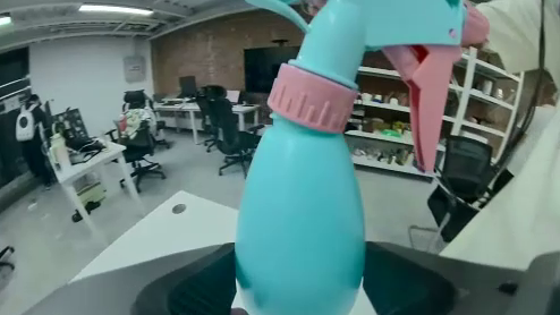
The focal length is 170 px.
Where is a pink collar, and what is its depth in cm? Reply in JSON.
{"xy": [313, 98], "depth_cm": 5.6}
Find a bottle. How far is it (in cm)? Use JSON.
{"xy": [302, 221], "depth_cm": 6.0}
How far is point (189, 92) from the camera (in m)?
3.14
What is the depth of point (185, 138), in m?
3.52
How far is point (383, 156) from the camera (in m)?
2.55
